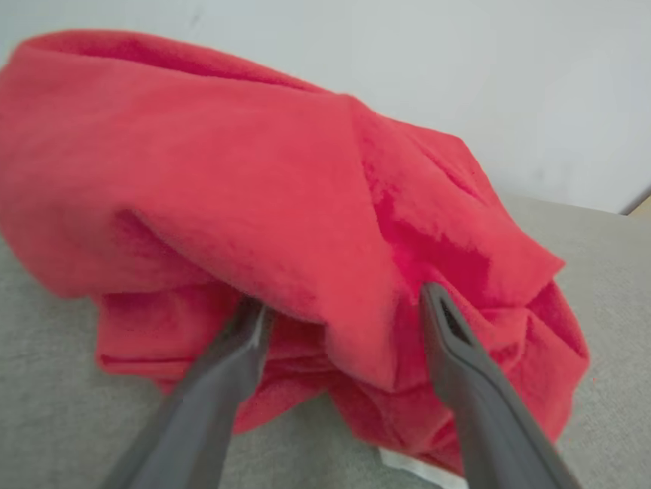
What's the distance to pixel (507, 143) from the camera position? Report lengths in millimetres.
595 mm

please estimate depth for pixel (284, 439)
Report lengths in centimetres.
11.4 cm

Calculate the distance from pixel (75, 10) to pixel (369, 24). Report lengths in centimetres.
29.1 cm

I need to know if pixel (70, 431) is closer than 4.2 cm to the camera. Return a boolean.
False

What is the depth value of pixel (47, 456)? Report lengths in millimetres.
98 mm

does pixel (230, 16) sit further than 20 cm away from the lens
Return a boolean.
True

